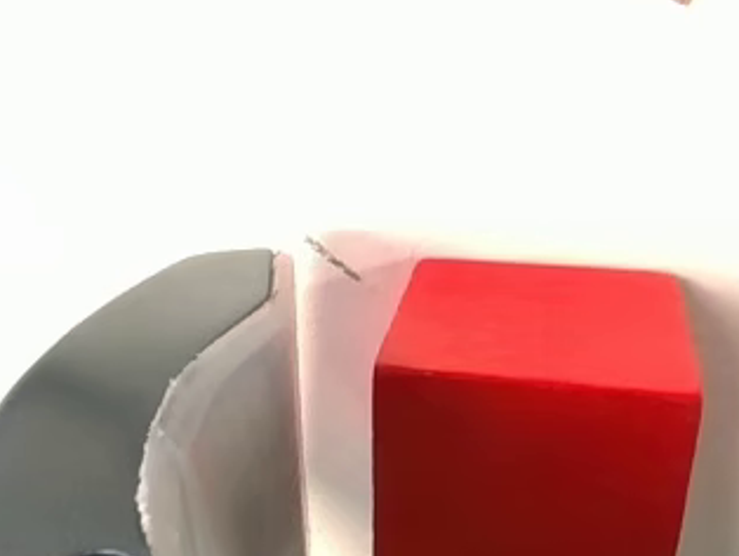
Q: Between the point at [434, 234] and the red cube at [535, 441], which is at greater depth? Answer in JSON.
A: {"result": "point at [434, 234]"}
Q: Measure the straight-line distance from the point at [502, 479] to the point at [434, 234]. Answer in inches. Answer in JSON.
A: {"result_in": 1.9}
Q: What's the depth to the point at [502, 479] in inches? Answer in JSON.
A: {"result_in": 4.7}
Q: Range to the point at [671, 319] in inches? Answer in JSON.
A: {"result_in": 5.2}
Q: Camera distance of the point at [453, 554] in inches? Answer in JSON.
A: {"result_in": 4.9}
